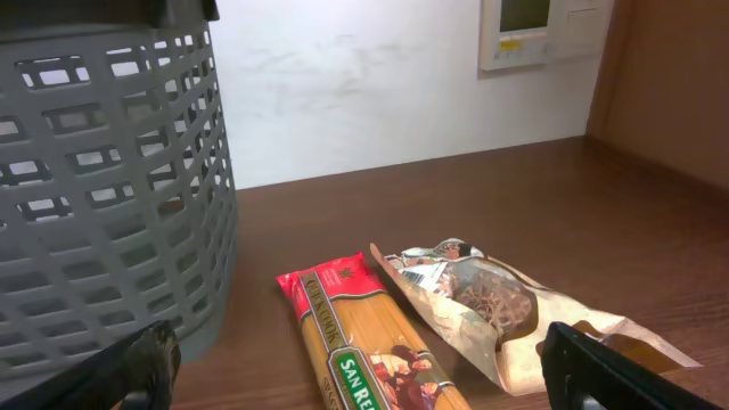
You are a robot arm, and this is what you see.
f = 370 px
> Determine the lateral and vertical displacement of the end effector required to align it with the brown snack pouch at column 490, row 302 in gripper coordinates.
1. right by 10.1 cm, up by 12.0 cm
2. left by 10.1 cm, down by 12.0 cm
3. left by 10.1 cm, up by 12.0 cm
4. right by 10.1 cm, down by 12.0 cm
4
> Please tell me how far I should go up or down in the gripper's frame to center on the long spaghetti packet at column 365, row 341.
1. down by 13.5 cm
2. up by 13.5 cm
1
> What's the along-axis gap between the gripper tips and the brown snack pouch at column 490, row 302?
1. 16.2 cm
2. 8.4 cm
1
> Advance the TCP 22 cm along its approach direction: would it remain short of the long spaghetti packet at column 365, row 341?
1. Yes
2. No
2
